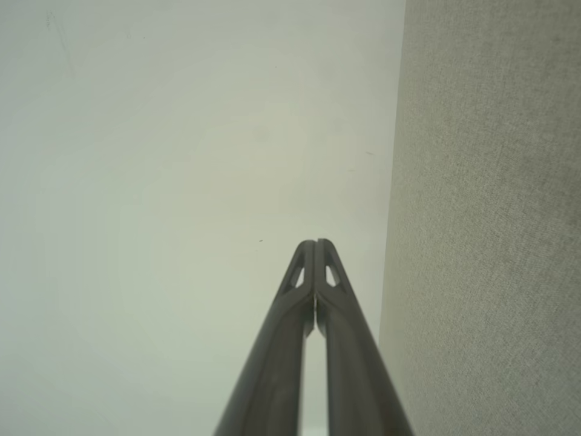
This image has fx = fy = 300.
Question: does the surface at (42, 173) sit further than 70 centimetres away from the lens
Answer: No

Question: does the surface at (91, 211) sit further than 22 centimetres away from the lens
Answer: Yes

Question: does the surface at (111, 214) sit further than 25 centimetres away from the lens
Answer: Yes

